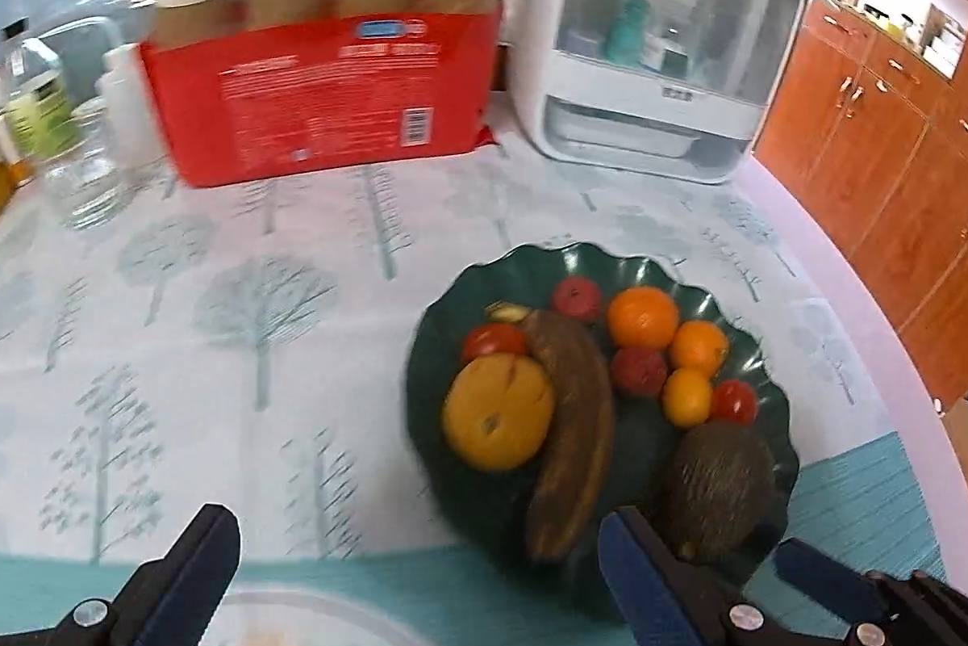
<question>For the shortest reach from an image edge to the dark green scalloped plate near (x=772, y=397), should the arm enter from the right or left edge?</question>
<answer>right</answer>
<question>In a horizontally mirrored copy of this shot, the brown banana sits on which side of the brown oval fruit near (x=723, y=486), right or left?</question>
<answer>right</answer>
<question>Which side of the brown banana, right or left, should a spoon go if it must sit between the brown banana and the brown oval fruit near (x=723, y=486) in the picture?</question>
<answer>right</answer>
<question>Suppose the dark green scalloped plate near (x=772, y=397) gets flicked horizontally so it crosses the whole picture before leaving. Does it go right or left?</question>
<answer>left</answer>
